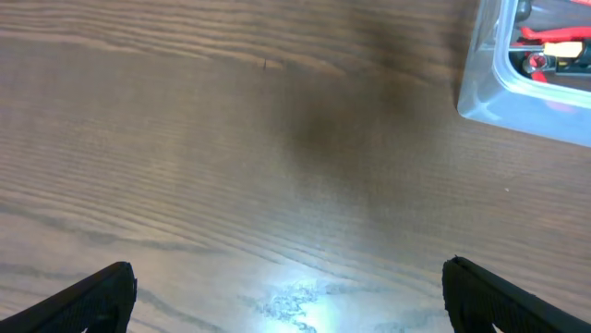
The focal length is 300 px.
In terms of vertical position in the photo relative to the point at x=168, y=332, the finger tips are further up.
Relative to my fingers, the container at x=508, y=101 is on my right.
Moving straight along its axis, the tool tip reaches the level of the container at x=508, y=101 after 11 cm.
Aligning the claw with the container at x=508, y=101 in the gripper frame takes 13 cm to the right and 3 cm up.
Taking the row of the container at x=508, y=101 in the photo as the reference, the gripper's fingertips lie below it.
